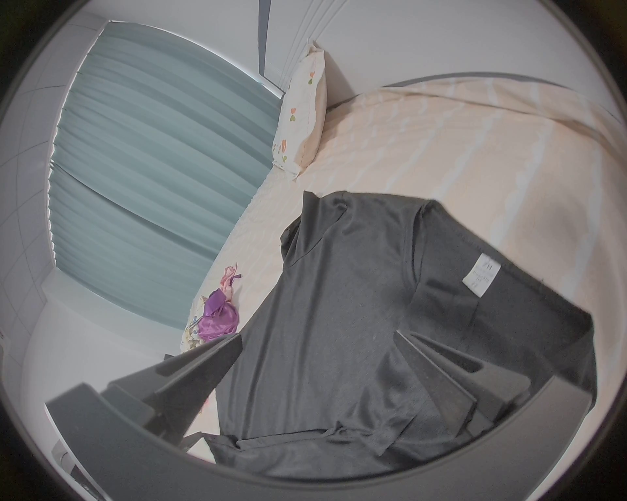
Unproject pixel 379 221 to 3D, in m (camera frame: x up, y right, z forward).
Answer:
(0.035, 0.083, 0.198)

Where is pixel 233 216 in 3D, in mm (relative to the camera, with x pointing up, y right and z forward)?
(321, -737, 1477)

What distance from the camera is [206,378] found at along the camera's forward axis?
56 mm

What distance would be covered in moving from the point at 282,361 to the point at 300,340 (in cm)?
5.2

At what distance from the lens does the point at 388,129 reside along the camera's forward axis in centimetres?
27.4

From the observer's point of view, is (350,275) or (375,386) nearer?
(375,386)

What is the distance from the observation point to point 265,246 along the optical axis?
1.532ft

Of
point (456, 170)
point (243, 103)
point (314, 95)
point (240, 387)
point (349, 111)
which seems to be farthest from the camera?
point (243, 103)

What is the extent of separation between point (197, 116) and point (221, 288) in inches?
53.26

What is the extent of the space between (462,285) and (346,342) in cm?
12.5

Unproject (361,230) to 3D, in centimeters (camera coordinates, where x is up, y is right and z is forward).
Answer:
(2.6, 6.5, 21.8)

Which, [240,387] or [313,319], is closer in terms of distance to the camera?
[313,319]

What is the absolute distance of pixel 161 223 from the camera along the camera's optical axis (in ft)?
4.139

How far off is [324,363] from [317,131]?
55.5 cm

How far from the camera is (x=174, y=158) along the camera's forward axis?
1.041 m

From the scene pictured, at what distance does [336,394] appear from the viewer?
0.466 feet

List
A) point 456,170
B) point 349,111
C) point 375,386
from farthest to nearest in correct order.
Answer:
1. point 349,111
2. point 456,170
3. point 375,386

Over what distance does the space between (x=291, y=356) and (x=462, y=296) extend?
0.215 meters

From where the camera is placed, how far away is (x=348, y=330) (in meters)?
0.171

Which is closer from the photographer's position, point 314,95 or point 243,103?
point 314,95

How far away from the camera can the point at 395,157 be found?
232 millimetres

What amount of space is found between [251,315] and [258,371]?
136mm

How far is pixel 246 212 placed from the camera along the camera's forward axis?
104.6 cm
